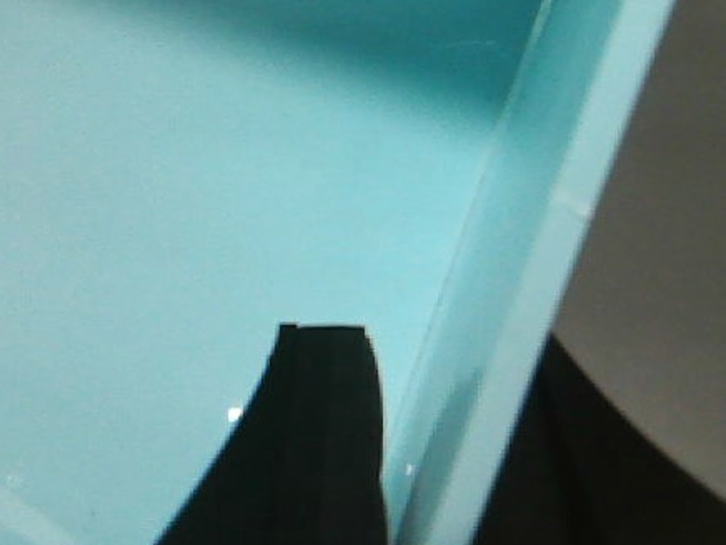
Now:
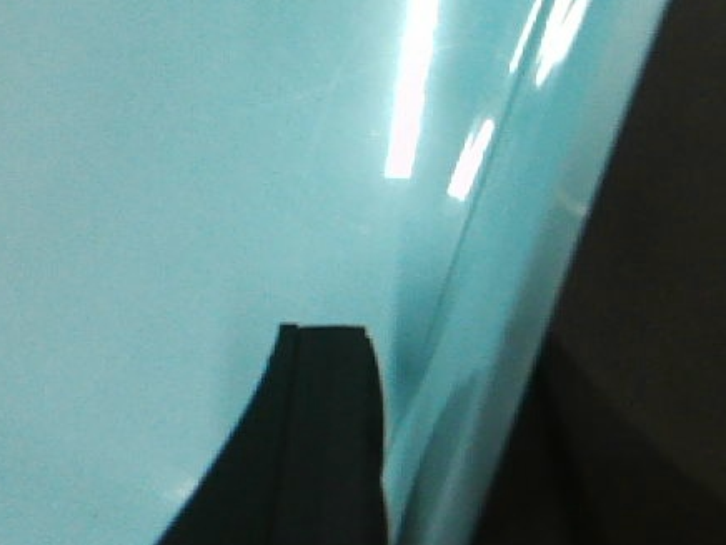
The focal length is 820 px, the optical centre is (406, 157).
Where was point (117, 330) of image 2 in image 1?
[118, 318]
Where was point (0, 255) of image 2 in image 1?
[3, 244]
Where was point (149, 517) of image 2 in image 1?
[149, 500]
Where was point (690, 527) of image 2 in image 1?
on the gripper
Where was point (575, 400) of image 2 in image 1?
on the gripper
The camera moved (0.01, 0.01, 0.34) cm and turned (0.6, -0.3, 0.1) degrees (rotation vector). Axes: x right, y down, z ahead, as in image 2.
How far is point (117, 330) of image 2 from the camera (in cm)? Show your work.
Same point in image 1: (118, 318)
Lens distortion: small
Corrected for the turn = (118, 318) rotated by (-0.6, 0.3, -0.1) degrees = (122, 327)
Disparity in x = 122 - 117 = 5 px, too small to triangulate
Depth ≈ 18.6 cm
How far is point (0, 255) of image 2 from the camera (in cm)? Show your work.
Same point in image 1: (3, 244)
Lens distortion: small
Corrected for the turn = (3, 244) rotated by (-0.6, 0.3, -0.1) degrees = (8, 253)
Disparity in x = 8 - 0 = 8 px, too small to triangulate
Depth ≈ 18.7 cm
